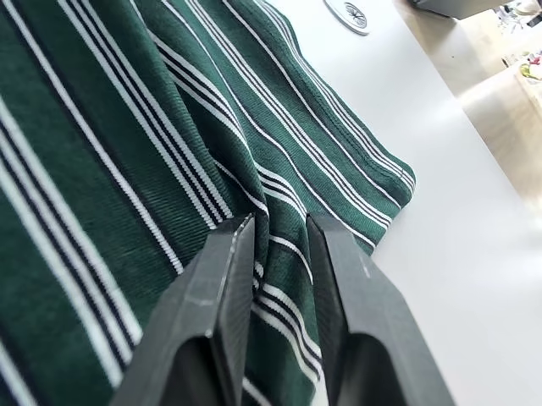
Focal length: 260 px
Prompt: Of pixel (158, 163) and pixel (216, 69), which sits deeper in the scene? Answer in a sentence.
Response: Of the pair pixel (158, 163) and pixel (216, 69), the one farther out is pixel (216, 69).

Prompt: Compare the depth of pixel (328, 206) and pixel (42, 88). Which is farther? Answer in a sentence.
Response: Out of pixel (328, 206) and pixel (42, 88), the one further from the camera is pixel (328, 206).

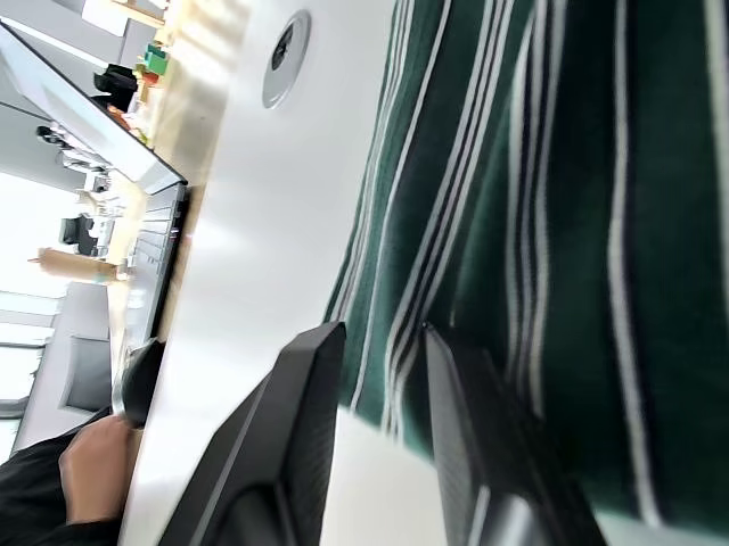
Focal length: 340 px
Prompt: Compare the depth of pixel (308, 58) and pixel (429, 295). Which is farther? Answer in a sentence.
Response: Out of pixel (308, 58) and pixel (429, 295), the one further from the camera is pixel (308, 58).

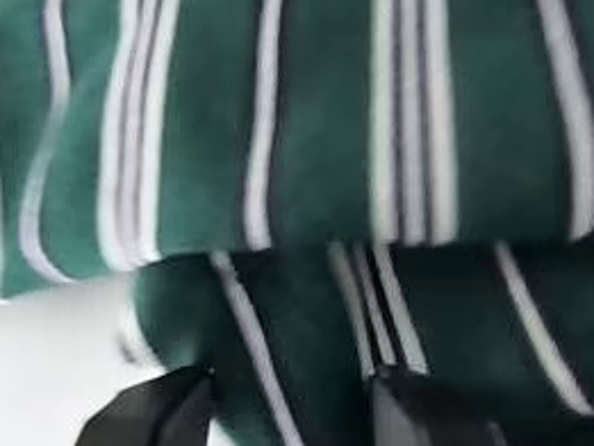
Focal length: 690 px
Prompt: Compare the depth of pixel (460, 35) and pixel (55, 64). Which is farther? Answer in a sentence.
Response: Out of pixel (460, 35) and pixel (55, 64), the one further from the camera is pixel (55, 64).

